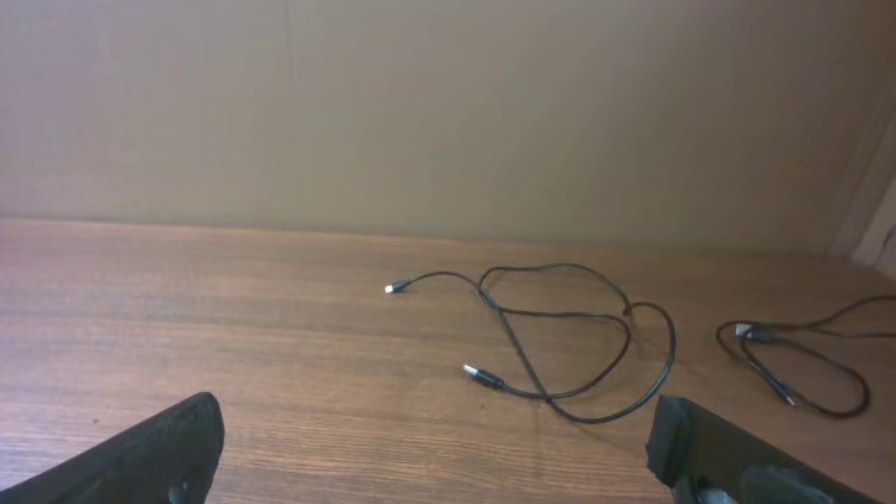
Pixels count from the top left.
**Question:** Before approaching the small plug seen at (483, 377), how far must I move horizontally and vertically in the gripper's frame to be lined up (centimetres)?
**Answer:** right: 3.2 centimeters; down: 18.0 centimeters

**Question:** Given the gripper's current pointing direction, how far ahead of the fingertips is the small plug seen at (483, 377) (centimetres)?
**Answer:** around 22.8 centimeters

